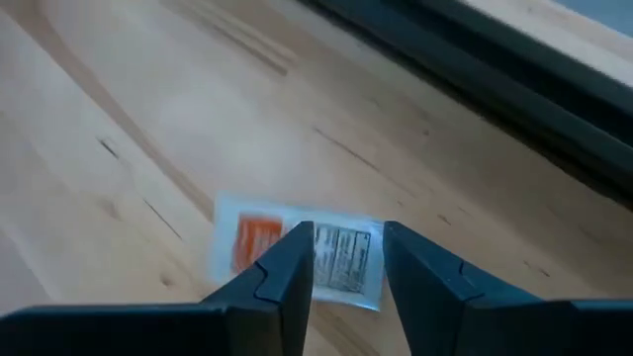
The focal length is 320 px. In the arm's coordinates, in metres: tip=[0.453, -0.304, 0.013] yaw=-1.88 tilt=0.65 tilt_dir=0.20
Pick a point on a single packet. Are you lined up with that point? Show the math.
Single packet: pixel (341, 259)
Going straight down, the gripper lands at: (358, 234)
Offset right in the image ≈ -0.007 m
Offset up in the image ≈ -0.008 m
Image right, in the arm's axes = (cos(yaw), sin(yaw)) = (cos(-1.88), sin(-1.88)) = (-0.304, -0.953)
Image up, in the arm's axes = (-sin(yaw), cos(yaw)) = (0.953, -0.304)
Move = offset right · image right + offset up · image up = -0.007 · (-0.304, -0.953) + (-0.008) · (0.953, -0.304) = (-0.005, 0.009) m
Target = tip + move = (0.453, -0.304) + (-0.005, 0.009) = (0.448, -0.295) m
Length of the move = √((-0.005)² + 0.009²) = 0.010 m
Lined up (within 0.02 m)? 0.010 < 0.02, so yes
